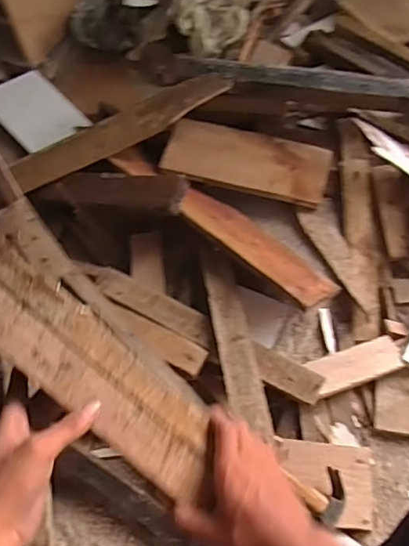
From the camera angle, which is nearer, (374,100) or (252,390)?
(252,390)

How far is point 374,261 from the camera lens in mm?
873

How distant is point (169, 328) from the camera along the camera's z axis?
0.802 metres

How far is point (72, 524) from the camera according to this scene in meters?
0.712

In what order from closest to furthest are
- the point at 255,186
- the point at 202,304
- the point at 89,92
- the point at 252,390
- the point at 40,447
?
the point at 40,447 → the point at 252,390 → the point at 202,304 → the point at 255,186 → the point at 89,92

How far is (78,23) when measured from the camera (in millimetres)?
1178

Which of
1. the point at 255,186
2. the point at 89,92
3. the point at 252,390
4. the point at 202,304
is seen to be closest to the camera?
the point at 252,390

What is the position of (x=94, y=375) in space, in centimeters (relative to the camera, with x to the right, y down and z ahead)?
(-9.8, 9.1, 47.6)

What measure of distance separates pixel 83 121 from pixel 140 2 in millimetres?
284

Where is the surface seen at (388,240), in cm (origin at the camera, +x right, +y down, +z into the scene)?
(31.2, -5.4, 87.7)

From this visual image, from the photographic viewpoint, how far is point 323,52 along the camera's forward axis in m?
1.059

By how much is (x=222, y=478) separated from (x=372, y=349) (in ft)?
1.393

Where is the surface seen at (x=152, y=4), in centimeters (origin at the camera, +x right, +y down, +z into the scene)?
(-11.0, -56.8, 109.9)

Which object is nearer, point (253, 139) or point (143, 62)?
point (253, 139)

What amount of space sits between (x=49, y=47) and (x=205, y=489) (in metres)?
1.051

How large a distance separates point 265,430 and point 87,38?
0.951 m

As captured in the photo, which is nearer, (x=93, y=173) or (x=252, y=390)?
(x=252, y=390)

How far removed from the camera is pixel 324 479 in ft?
2.306

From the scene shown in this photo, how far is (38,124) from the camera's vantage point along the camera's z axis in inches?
41.64

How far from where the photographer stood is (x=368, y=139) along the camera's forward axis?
2.966ft

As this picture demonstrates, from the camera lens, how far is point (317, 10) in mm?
1187

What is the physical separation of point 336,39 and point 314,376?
0.719 m

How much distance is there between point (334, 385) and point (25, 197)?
1.963ft
